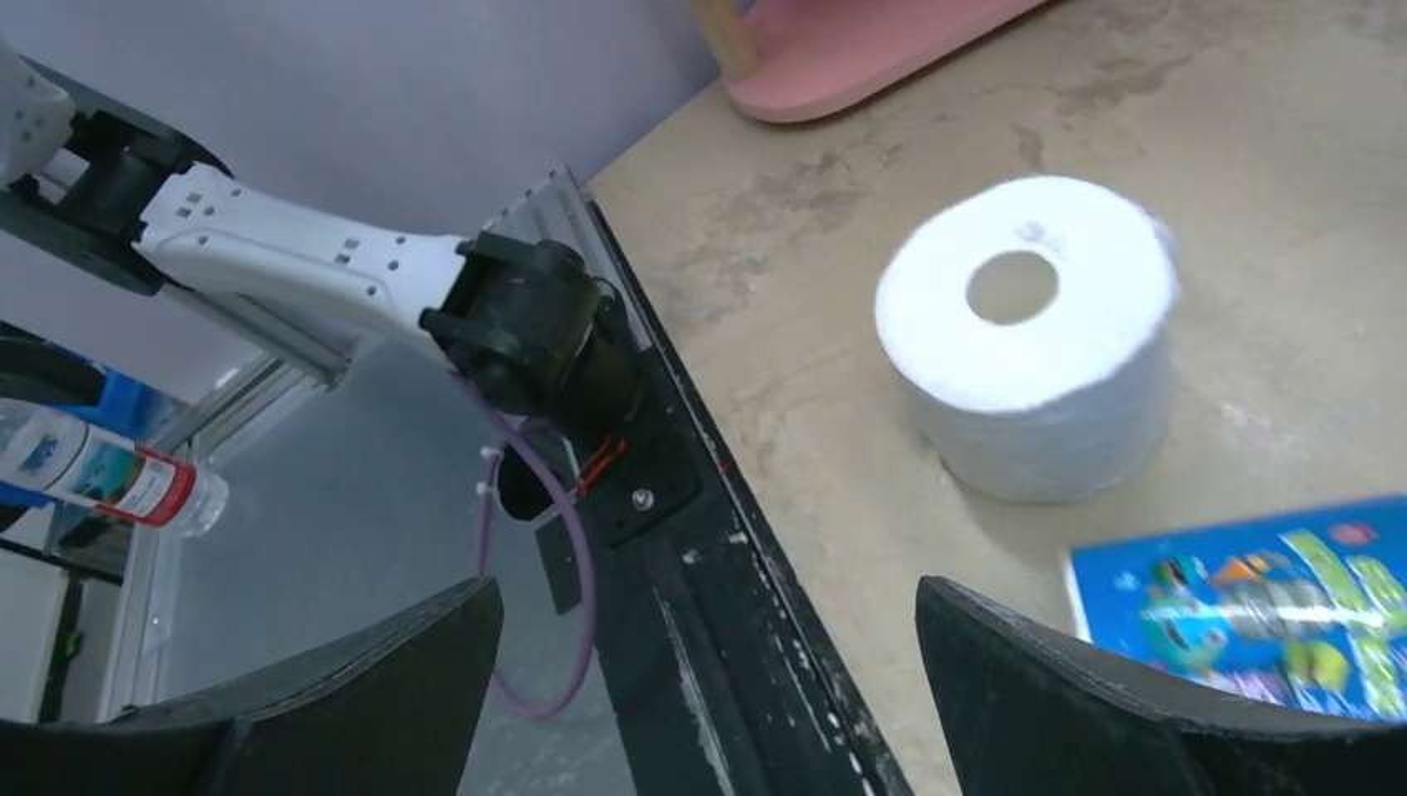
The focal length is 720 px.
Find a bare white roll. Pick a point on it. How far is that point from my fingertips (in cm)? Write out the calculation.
Where the fingertips would meet: pixel (704, 585), depth ≈ 14.6 cm
Bare white roll: pixel (1042, 390), depth ≈ 26.3 cm
Forward = object depth − fingertip depth = 26.3 − 14.6 = 11.7 cm
Right of the fingertips ≈ 12.2 cm
Down from the fingertips ≈ -4.2 cm
Total distance = √(forward² + right² + down²) = √(11.7² + 12.2² + (-4.2)²) = 17.4 cm
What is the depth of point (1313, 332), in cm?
32.2
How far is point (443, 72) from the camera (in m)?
0.590
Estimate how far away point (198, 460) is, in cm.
75.4
